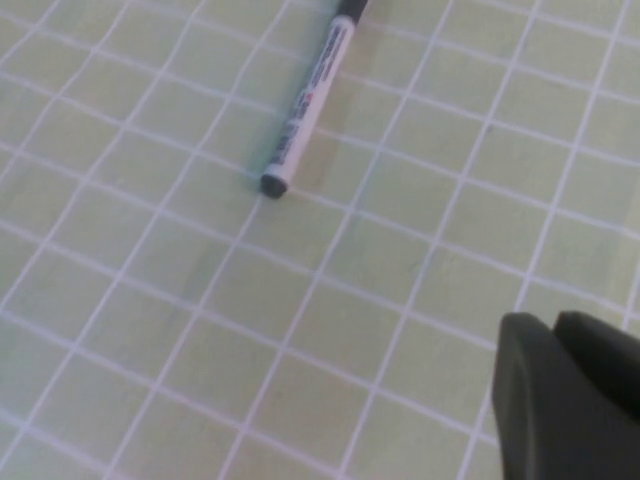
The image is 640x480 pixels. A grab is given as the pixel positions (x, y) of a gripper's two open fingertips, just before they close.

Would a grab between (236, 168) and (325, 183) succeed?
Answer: Yes

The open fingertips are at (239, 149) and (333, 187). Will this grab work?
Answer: Yes

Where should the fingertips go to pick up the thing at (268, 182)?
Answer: [[253, 143], [326, 167]]

